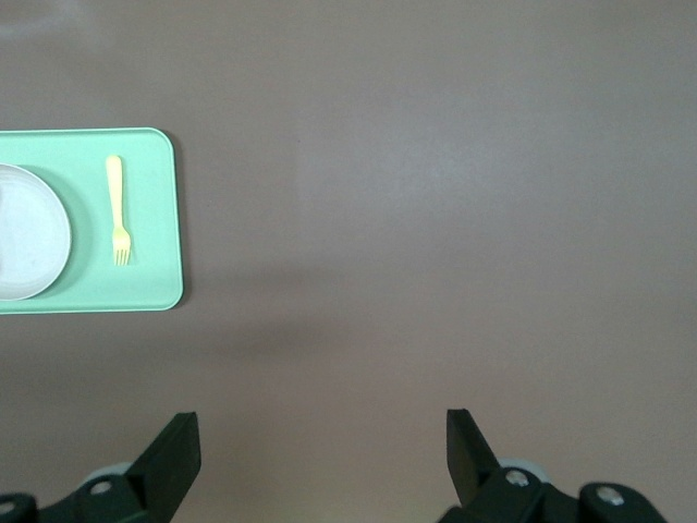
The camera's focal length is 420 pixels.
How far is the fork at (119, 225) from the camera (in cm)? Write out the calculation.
True span ≈ 16.1 cm
Opposite edges: (113, 155), (123, 265)
Span in the image = √((123 − 113)² + (265 − 155)²) = 110 px
Distance from the camera = focal length × true span / span in the image = 420 × 16.1 / 110 = 61.5 cm
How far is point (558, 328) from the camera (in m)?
0.636
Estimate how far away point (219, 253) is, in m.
0.624
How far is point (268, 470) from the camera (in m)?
0.665
